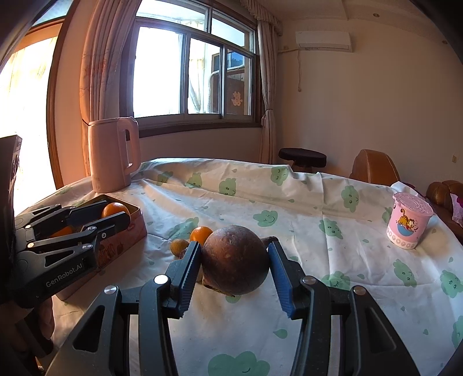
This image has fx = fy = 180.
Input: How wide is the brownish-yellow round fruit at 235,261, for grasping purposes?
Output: It's about 4.2 centimetres across.
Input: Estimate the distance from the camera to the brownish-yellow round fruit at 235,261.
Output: It's about 9.8 centimetres away.
